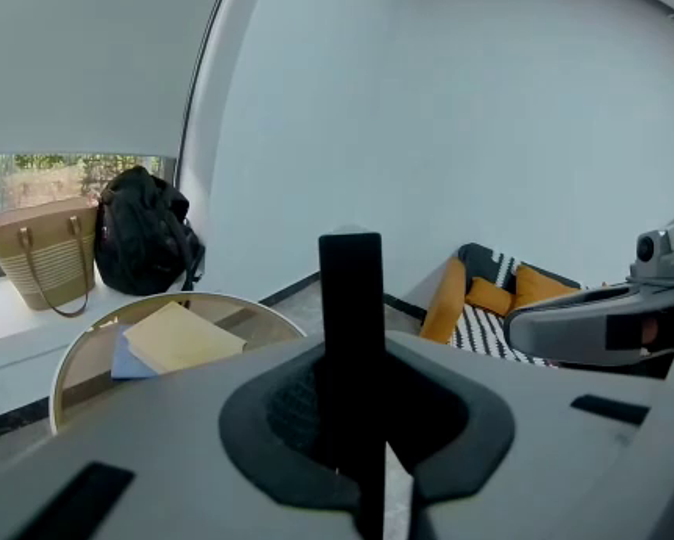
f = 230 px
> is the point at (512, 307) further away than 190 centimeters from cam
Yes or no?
No
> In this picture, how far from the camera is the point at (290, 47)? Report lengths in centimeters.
~67.3 centimeters
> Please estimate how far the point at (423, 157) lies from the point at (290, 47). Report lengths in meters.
~1.080 meters
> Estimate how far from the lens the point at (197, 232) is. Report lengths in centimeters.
~88.0 centimeters
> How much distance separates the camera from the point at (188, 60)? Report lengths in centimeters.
~58.4 centimeters
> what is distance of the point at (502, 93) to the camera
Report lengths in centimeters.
~102.0 centimeters
